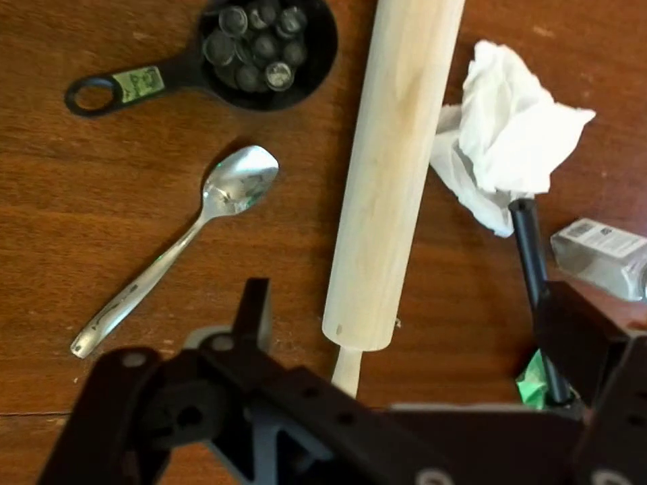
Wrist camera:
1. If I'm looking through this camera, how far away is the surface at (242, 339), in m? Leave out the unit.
0.12
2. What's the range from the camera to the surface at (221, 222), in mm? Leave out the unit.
374
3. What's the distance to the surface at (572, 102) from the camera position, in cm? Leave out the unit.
44
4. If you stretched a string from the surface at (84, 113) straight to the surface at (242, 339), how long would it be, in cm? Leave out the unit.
24
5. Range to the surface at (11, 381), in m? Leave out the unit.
0.36
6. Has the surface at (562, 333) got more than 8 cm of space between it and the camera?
yes
